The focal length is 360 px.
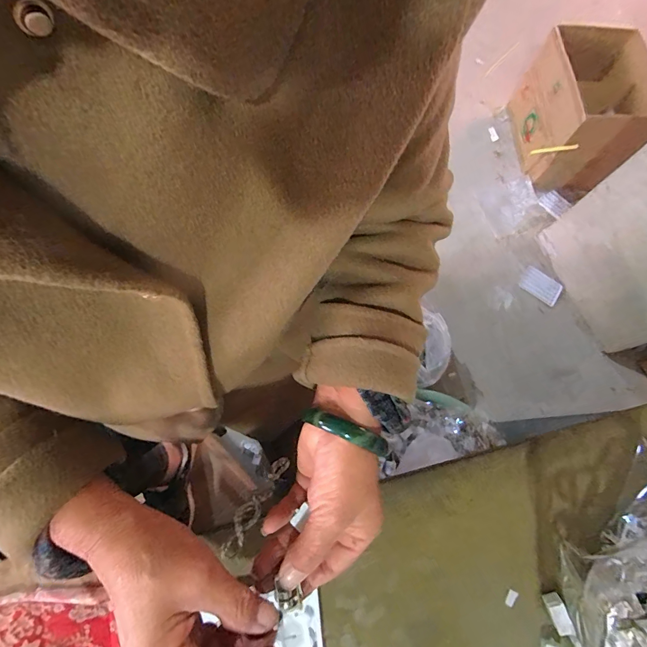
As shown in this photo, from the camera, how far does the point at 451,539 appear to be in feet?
1.07

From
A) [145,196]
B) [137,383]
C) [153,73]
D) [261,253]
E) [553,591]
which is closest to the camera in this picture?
[153,73]

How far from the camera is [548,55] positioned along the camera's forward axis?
3.750 ft

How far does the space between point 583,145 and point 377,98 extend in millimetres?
1366

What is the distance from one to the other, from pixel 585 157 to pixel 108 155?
57.41 inches

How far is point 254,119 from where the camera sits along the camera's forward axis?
159 mm

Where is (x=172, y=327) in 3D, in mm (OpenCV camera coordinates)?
(-92, 3, 217)

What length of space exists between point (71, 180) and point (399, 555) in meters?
0.36

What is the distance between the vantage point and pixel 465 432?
2.469ft

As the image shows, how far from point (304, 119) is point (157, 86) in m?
0.07

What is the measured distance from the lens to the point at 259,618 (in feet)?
0.72

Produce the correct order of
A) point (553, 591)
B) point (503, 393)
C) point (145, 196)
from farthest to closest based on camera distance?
point (503, 393)
point (553, 591)
point (145, 196)

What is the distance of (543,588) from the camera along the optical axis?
0.31 m

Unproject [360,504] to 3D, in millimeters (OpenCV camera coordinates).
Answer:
(26, 126, 250)

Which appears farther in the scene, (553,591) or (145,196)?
(553,591)

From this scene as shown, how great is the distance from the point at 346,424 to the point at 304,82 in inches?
8.05

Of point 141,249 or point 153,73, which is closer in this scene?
point 153,73

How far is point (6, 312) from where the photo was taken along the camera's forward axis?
0.17m

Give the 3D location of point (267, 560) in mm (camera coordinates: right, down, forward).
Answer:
(-41, 173, 261)

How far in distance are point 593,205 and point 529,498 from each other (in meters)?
0.97

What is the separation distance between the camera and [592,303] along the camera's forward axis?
1078 mm

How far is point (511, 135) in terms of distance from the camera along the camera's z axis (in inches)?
51.06

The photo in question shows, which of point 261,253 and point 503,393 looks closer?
point 261,253
